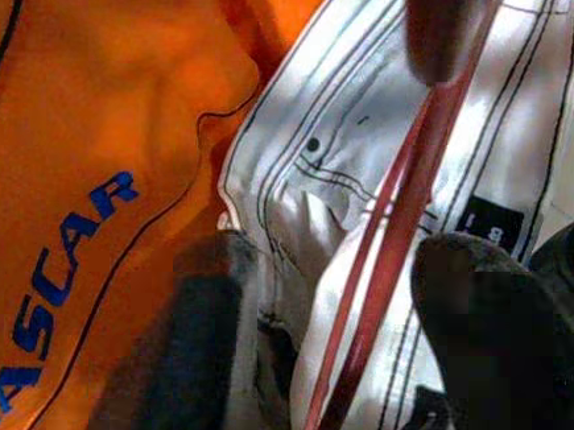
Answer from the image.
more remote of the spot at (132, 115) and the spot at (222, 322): The spot at (132, 115)
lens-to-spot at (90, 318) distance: 276 mm
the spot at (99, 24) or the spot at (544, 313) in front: The spot at (544, 313)
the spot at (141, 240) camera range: 291 mm
